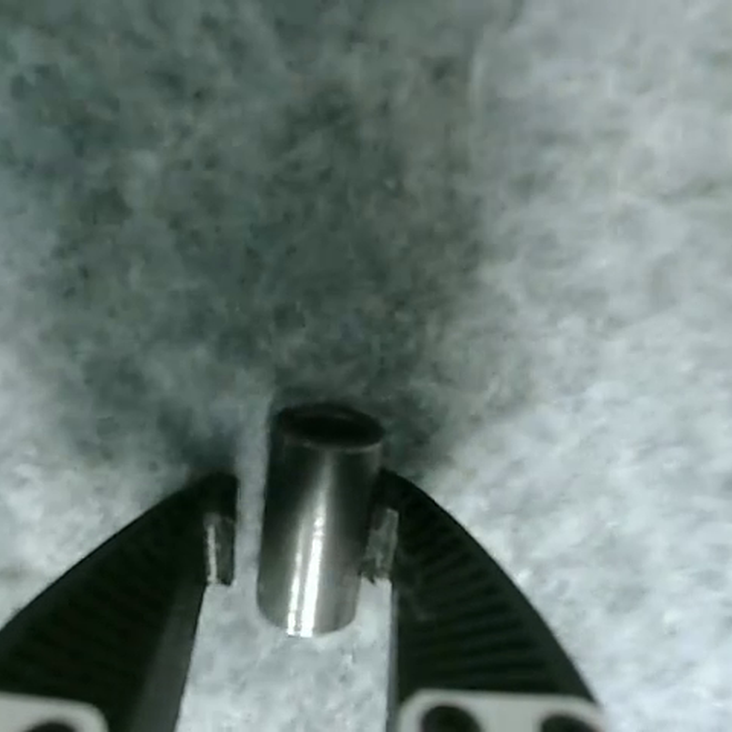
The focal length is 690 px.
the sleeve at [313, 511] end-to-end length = 1.5 inches
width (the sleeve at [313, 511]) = 0.7 inches
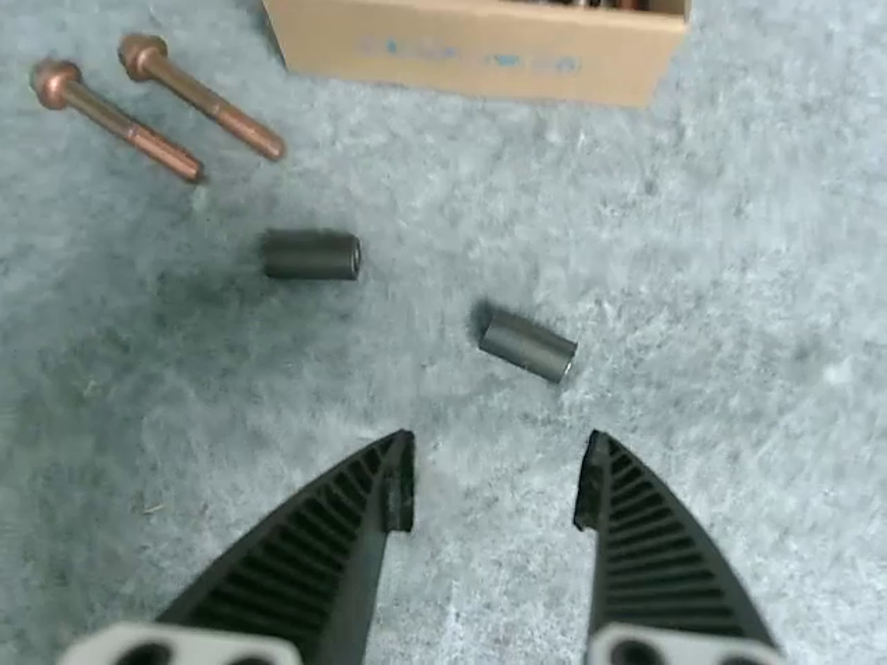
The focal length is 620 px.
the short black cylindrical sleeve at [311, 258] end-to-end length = 1.5 inches
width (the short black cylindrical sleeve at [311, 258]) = 0.7 inches
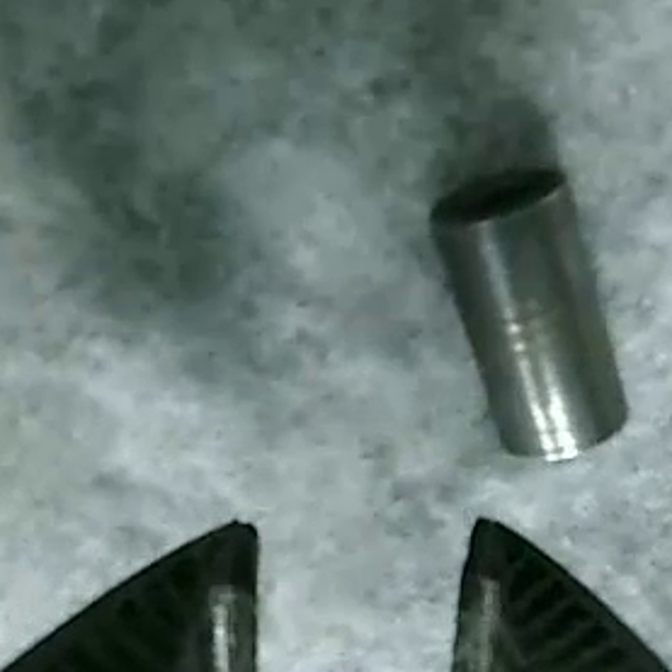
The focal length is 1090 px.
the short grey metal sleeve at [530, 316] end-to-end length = 1.5 inches
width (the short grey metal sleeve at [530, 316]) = 0.7 inches
